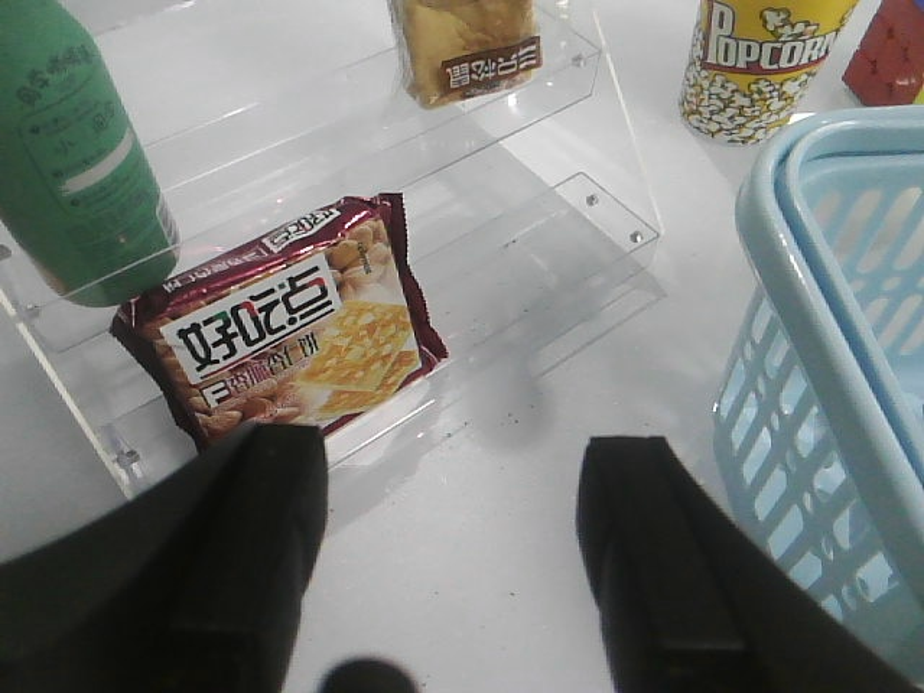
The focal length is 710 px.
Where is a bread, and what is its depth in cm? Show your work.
Position in the image: (462, 49)
Edges: (403, 56), (537, 28)
Size in the image = sqrt((537 - 403)^2 + (56 - 28)^2) = 137 px
Actual size: about 7.9 cm
Distance from the camera = focal length * actual size / size in the image = 710 * 7.9 / 137 = 40.9 cm
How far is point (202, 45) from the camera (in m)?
0.649
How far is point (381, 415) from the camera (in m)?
0.424
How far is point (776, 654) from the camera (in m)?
0.070
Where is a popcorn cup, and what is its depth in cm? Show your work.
Position in the image: (758, 65)
Edges: (691, 50), (814, 76)
Size in the image = sqrt((814 - 691)^2 + (76 - 50)^2) = 126 px
Actual size: about 9.0 cm
Distance from the camera = focal length * actual size / size in the image = 710 * 9.0 / 126 = 50.7 cm
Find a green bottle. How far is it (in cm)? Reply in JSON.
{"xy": [72, 145], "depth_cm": 27.4}
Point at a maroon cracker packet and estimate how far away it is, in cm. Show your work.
Position in the image: (282, 340)
Edges: (165, 396), (415, 277)
Size in the image = sqrt((415 - 165)^2 + (396 - 277)^2) = 277 px
Actual size: about 13.6 cm
Distance from the camera = focal length * actual size / size in the image = 710 * 13.6 / 277 = 34.9 cm
